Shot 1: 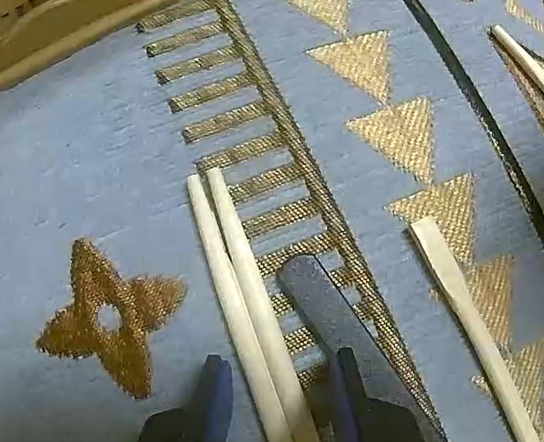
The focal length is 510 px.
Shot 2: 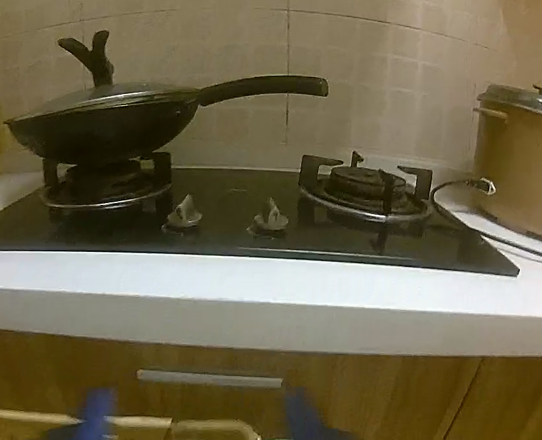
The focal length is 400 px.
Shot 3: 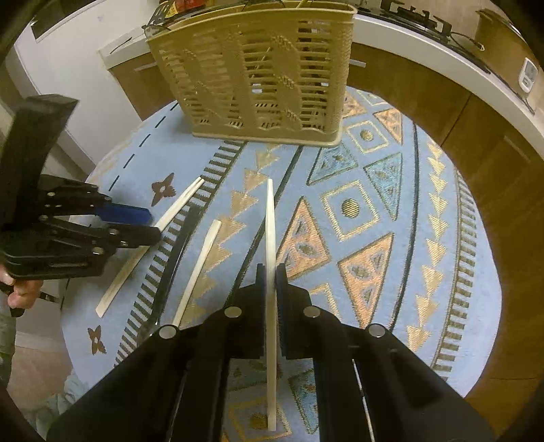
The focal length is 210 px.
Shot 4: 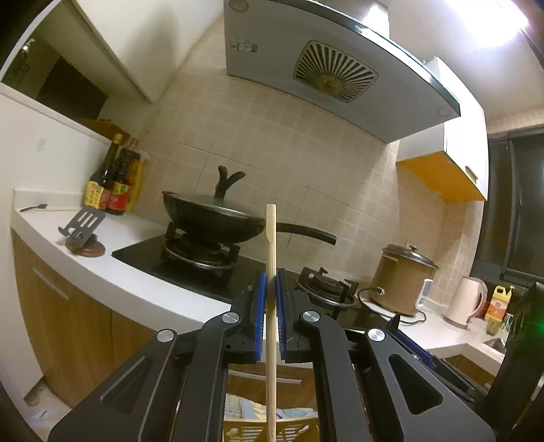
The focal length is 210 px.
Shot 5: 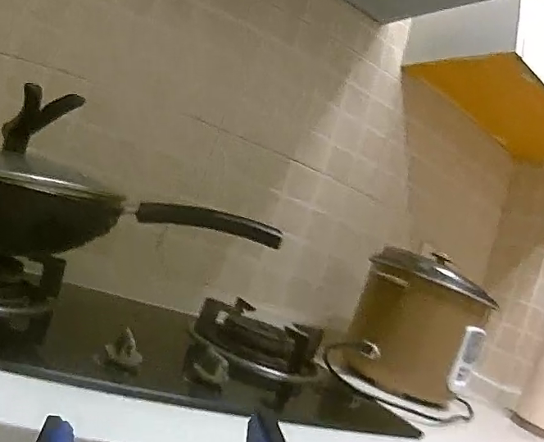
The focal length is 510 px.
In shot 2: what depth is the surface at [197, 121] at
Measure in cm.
around 85 cm

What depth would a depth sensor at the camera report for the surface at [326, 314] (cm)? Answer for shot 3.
around 8 cm

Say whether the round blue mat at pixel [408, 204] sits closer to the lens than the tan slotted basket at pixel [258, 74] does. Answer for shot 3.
no

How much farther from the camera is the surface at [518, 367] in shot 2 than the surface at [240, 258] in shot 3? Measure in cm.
21 cm

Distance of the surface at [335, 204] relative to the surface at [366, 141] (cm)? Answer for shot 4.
around 38 cm

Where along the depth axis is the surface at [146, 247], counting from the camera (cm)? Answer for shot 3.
around 19 cm

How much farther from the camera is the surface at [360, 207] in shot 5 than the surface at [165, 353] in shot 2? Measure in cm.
80 cm

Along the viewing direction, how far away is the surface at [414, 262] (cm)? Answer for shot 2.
around 43 cm

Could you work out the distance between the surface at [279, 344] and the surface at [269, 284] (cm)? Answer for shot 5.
around 36 cm

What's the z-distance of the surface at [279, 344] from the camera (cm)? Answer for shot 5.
around 70 cm

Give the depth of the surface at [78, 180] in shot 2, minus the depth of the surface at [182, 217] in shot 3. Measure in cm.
39 cm

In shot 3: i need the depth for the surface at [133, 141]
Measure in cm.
around 27 cm

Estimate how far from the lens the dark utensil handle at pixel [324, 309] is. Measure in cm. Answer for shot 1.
around 13 cm

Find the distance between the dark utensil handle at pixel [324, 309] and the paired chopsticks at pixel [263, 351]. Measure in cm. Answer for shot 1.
around 2 cm

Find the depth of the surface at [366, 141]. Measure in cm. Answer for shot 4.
around 91 cm

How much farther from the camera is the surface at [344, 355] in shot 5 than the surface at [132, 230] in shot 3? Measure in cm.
78 cm

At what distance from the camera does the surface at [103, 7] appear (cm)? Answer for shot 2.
around 75 cm

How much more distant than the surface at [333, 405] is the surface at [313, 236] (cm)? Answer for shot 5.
around 49 cm

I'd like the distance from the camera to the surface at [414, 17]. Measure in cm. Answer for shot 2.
around 79 cm

